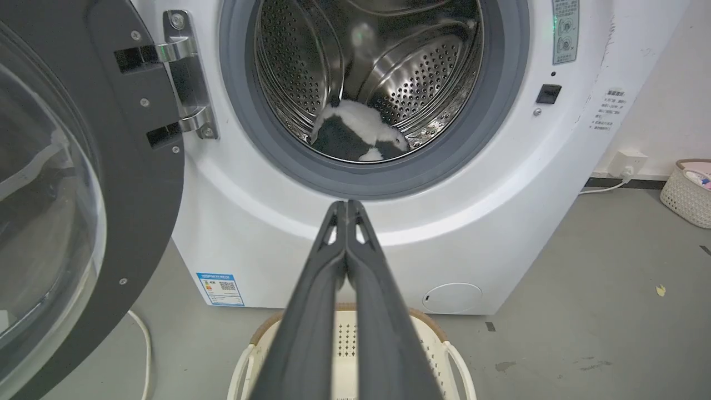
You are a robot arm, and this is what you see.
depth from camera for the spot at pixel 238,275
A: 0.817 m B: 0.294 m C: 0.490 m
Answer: C: 0.490 m
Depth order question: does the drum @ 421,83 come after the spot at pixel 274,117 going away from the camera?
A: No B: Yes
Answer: B: Yes
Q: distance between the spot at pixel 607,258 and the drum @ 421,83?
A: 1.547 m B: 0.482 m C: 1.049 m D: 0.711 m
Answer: D: 0.711 m
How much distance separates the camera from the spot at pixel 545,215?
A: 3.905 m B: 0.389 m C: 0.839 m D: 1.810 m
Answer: B: 0.389 m
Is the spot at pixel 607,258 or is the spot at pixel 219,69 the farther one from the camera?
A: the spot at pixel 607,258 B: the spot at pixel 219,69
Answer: A: the spot at pixel 607,258
